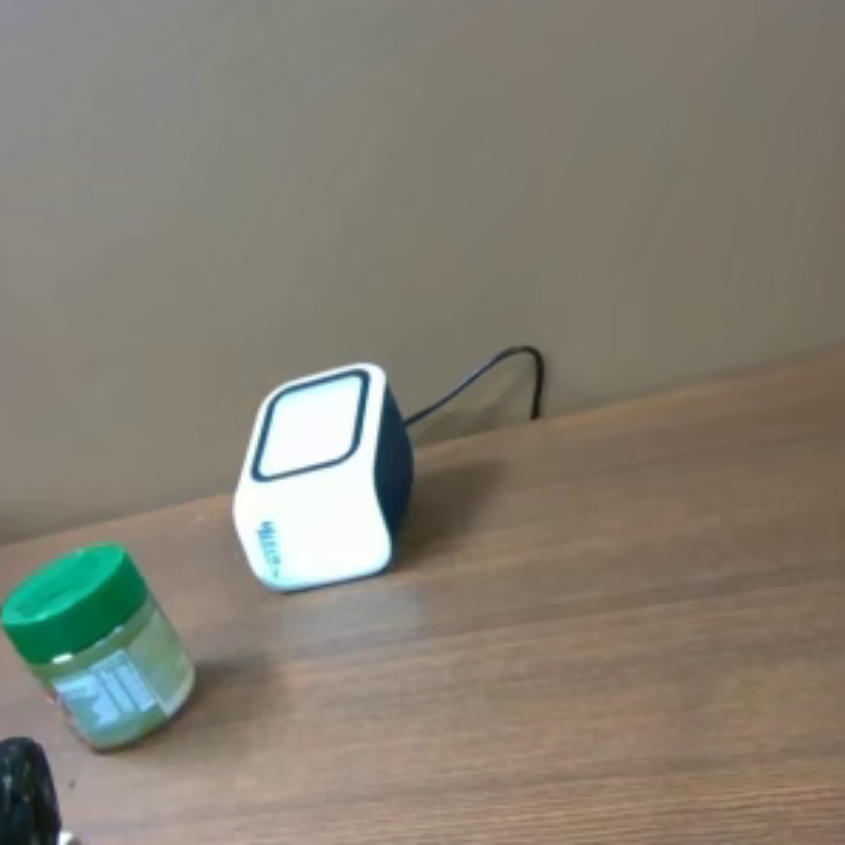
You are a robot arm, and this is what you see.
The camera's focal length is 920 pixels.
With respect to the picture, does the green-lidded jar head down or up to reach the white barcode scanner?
up

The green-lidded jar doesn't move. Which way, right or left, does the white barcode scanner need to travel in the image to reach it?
left

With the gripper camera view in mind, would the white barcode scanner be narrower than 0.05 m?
no

